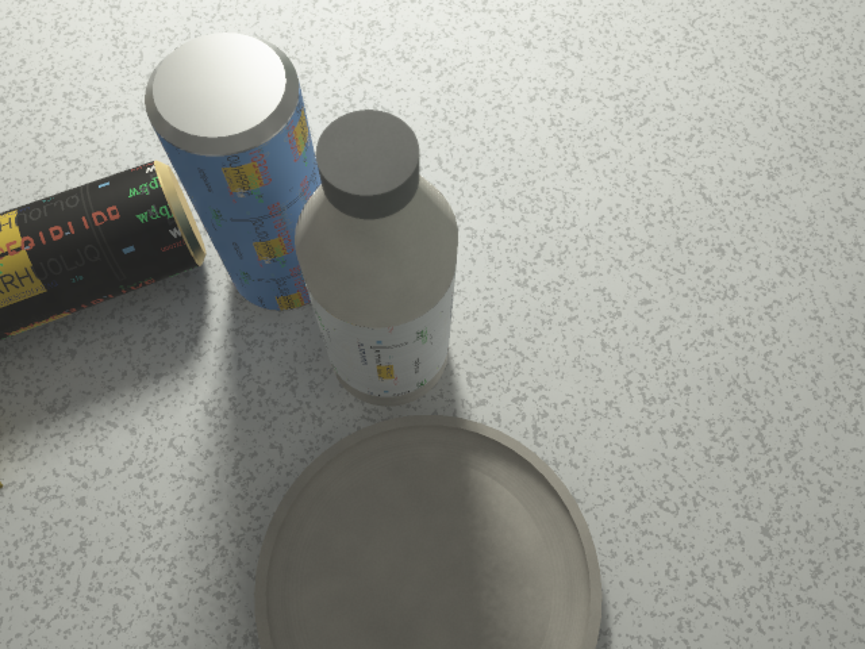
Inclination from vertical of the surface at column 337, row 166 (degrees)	90 degrees
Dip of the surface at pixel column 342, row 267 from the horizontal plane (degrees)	64 degrees
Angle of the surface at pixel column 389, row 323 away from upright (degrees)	0 degrees
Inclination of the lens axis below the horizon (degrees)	67 degrees
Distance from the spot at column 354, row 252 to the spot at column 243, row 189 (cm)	6 centimetres
